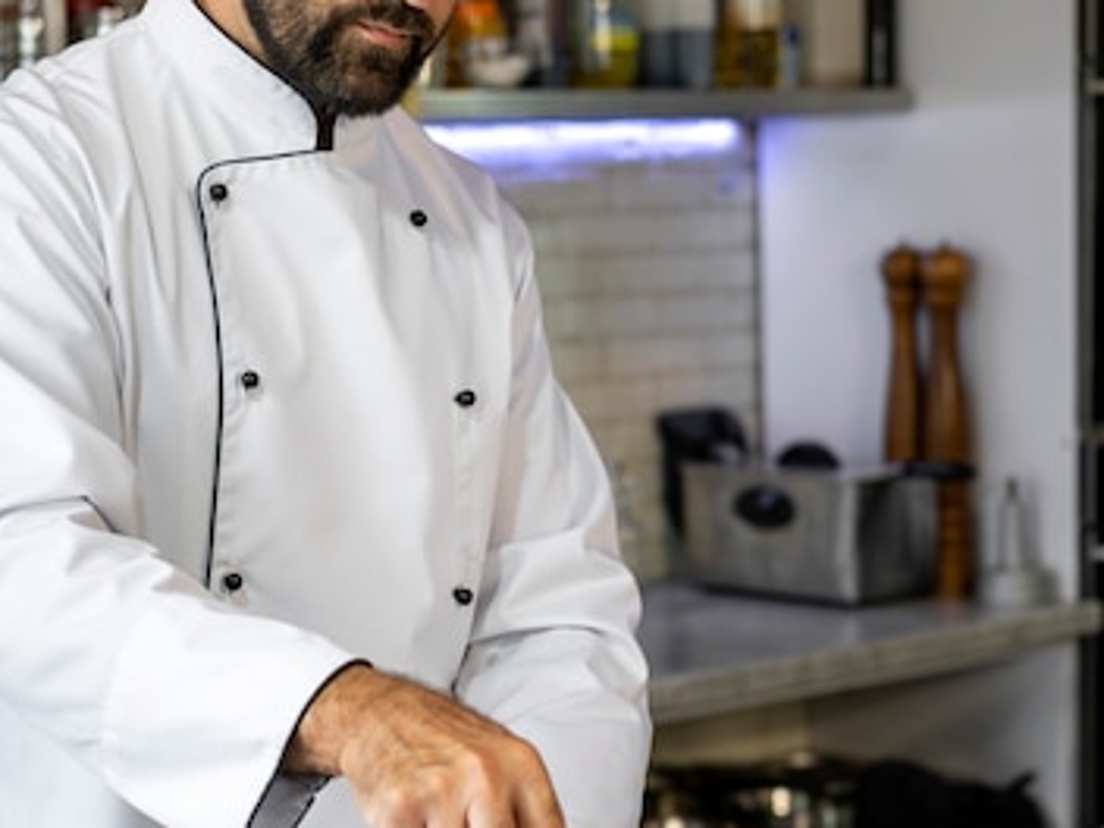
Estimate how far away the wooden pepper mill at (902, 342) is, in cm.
504.3
